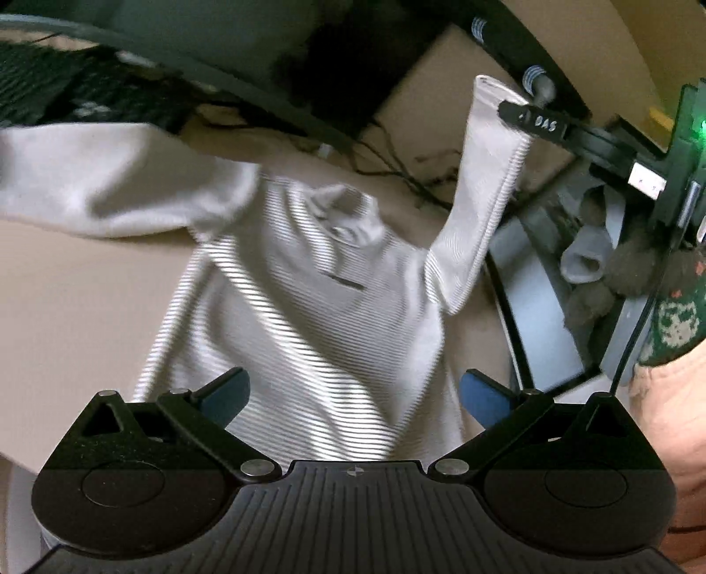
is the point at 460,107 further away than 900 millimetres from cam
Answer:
nope
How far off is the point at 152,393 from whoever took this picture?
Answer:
178 millimetres
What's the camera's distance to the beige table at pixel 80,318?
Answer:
168 millimetres
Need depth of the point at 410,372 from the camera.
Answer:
314 millimetres
